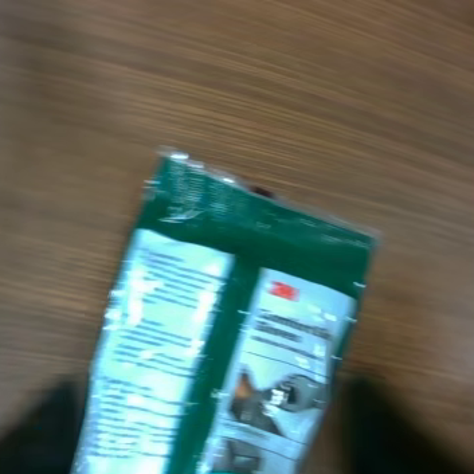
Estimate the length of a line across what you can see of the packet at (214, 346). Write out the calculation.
Physical span: about 13.1 cm
Edge pixels: (106, 310), (330, 385)
Span in pixels = sqrt((330 - 106)^2 + (385 - 310)^2) = 236 px
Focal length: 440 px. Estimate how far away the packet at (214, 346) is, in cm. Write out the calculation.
Distance = focal length * physical span / span in pixels = 440 * 13.1 / 236 = 24.4 cm
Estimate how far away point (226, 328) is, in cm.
23.3
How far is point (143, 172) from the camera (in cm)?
24.2
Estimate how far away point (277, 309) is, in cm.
23.9
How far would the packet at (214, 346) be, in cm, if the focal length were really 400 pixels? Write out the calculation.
Distance = focal length * physical span / span in pixels = 400 * 13.1 / 236 = 22.2 cm
